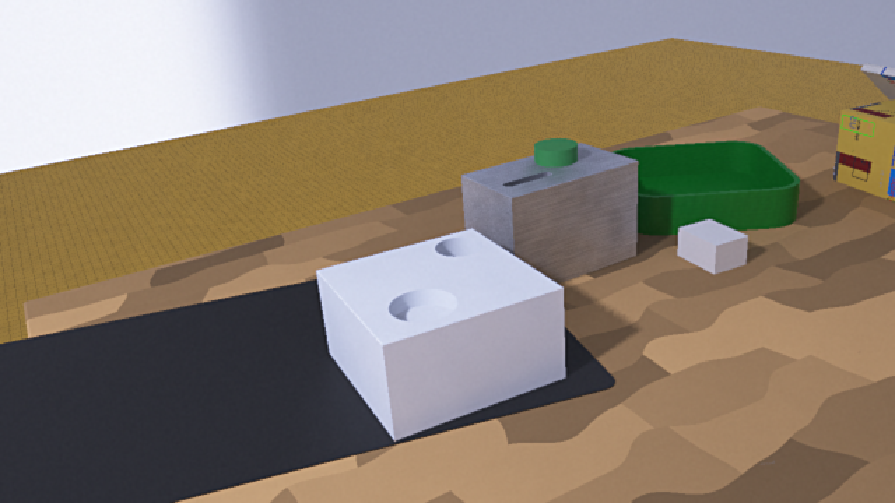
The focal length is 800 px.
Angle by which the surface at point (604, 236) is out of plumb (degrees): 0
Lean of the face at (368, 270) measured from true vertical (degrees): 90
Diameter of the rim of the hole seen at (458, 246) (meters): 0.028
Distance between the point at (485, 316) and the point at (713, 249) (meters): 0.205
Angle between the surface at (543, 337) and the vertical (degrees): 0
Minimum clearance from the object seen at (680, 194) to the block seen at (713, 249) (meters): 0.024
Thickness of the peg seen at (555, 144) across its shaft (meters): 0.029
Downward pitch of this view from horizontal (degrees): 24
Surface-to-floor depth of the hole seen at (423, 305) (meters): 0.010
